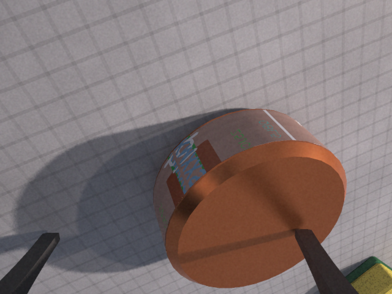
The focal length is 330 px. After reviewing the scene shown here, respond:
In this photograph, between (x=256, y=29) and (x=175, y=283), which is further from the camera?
(x=175, y=283)

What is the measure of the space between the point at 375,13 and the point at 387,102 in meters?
0.05

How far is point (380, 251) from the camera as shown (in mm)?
261

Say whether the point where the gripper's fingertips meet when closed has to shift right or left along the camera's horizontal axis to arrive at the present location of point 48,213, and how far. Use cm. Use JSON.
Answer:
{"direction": "left", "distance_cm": 5.7}

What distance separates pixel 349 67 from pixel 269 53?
0.04 meters

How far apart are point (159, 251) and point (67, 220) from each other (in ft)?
0.18

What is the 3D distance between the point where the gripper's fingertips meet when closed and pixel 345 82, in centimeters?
10.5

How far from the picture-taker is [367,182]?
204mm

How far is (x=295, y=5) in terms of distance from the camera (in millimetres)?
126

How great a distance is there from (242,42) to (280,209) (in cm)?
6.9

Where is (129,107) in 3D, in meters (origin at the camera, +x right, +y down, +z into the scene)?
(-0.026, -0.015, 0.129)

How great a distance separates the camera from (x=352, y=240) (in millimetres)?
238

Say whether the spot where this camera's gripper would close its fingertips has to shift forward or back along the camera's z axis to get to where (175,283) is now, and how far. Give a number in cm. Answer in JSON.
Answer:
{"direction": "forward", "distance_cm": 5.5}

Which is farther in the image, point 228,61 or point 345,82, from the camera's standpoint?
point 345,82

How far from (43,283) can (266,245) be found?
0.376 ft

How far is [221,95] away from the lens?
0.453 ft

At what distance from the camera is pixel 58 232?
0.500 ft

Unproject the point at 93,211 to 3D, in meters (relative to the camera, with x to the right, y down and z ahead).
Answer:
(-0.048, 0.030, 0.152)

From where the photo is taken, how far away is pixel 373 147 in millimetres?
187

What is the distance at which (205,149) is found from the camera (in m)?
0.13

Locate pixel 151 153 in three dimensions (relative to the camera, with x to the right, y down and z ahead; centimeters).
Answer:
(-2.0, 0.3, 14.4)

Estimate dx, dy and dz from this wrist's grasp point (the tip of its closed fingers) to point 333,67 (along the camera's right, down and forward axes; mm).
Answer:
(70, -75, 0)

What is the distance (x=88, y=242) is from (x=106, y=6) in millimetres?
111

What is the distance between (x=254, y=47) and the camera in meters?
0.13

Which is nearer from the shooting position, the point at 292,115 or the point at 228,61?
the point at 228,61

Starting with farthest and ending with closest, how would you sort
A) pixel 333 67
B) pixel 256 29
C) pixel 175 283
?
pixel 175 283 → pixel 333 67 → pixel 256 29

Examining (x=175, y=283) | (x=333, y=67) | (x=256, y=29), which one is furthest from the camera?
(x=175, y=283)
